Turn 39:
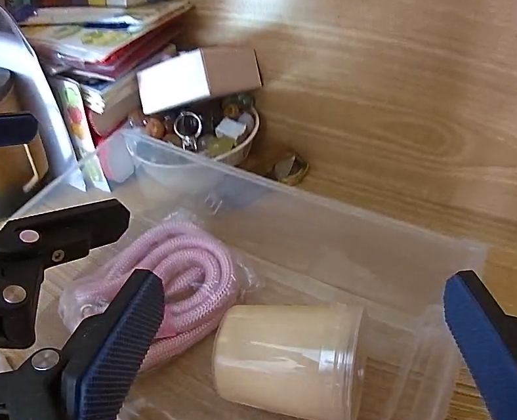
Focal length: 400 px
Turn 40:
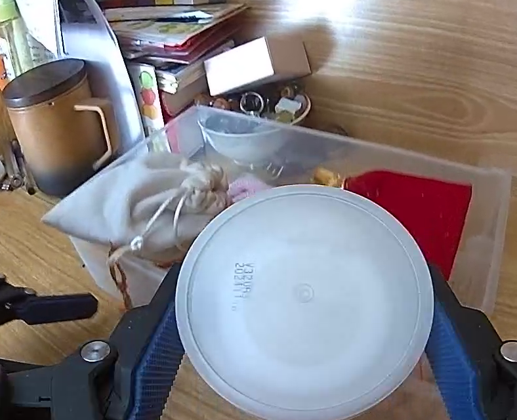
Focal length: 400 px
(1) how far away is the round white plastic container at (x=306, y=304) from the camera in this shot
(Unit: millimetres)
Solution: 96mm
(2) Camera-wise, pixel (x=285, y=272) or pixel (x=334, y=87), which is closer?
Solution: pixel (x=285, y=272)
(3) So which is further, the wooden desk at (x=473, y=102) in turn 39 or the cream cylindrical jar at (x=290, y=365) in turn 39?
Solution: the wooden desk
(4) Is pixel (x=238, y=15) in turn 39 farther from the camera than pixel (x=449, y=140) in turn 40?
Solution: no
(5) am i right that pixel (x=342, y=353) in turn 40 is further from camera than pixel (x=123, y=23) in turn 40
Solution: no
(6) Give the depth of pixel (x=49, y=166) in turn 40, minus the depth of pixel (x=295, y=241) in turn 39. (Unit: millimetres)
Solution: 91mm
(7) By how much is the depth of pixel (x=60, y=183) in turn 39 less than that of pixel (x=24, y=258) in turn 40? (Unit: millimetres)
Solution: 66mm
